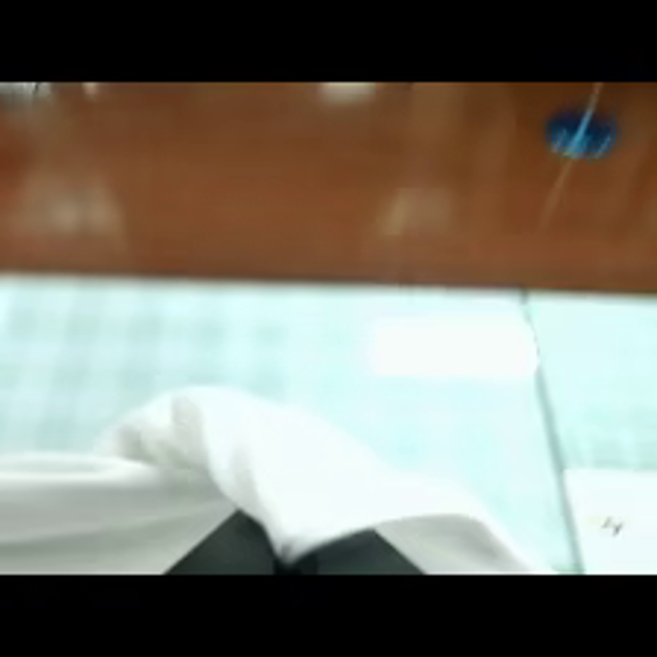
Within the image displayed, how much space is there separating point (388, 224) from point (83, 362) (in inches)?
17.32

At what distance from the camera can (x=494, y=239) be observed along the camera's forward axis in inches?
35.53

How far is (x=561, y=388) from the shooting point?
0.783 metres

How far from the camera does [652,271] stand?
87.7cm

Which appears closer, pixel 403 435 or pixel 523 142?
pixel 403 435

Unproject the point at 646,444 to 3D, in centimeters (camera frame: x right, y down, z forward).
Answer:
(40.0, 8.8, 74.8)

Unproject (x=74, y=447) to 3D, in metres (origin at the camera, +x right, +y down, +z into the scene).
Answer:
(-0.229, 0.090, 0.732)

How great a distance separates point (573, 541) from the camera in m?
0.682

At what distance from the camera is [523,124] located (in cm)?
102.7

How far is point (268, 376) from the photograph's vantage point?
784mm

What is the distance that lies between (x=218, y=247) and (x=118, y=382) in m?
0.235

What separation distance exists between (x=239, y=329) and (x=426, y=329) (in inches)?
9.00

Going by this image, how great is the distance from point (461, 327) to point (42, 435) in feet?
1.656

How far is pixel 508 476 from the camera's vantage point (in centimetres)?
72.0

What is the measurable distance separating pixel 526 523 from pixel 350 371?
0.252 metres

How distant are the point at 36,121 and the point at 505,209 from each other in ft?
2.304

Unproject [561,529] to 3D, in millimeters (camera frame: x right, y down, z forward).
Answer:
(283, 168, 689)

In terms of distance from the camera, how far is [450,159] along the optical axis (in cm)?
98.3

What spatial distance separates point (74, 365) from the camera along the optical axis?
2.575 feet
